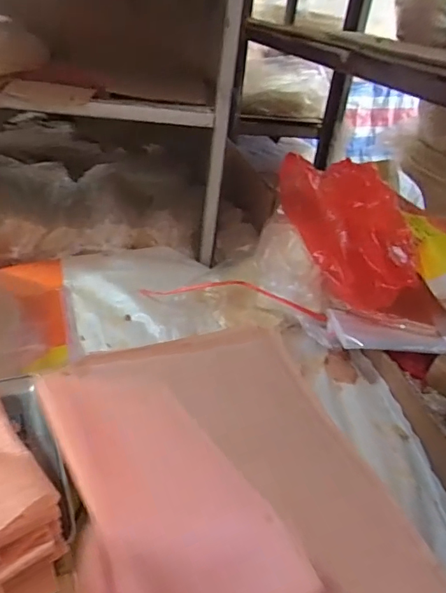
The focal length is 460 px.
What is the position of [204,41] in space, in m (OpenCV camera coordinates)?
(-0.045, -0.637, 1.138)

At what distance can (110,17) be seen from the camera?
1175 millimetres

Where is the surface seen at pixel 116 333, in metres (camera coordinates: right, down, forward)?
(-0.188, 0.066, 0.807)

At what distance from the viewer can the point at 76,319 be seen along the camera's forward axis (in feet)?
2.743

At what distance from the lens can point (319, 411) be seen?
2.362ft

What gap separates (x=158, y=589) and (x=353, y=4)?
70.39 inches

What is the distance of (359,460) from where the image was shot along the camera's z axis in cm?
63.1

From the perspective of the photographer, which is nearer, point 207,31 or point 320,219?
point 320,219

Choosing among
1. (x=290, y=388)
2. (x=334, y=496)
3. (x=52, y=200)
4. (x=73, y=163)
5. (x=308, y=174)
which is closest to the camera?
(x=334, y=496)

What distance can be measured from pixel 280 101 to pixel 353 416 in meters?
1.455

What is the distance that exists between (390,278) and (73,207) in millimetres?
747

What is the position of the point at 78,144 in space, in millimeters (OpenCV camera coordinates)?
(-535, -560, 1686)

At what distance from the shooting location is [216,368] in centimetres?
74.5

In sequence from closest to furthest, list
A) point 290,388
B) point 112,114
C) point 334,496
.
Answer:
point 334,496 → point 290,388 → point 112,114

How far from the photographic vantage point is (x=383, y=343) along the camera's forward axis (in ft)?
2.872

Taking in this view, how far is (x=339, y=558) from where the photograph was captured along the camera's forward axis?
0.556 m

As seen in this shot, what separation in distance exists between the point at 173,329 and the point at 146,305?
0.294ft

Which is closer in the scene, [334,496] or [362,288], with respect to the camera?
[334,496]

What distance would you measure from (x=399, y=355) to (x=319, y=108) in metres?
1.457

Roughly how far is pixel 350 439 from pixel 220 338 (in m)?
0.270

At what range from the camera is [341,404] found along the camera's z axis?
2.459ft

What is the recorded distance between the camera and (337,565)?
1.821 feet

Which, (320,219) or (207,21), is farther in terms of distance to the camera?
(207,21)
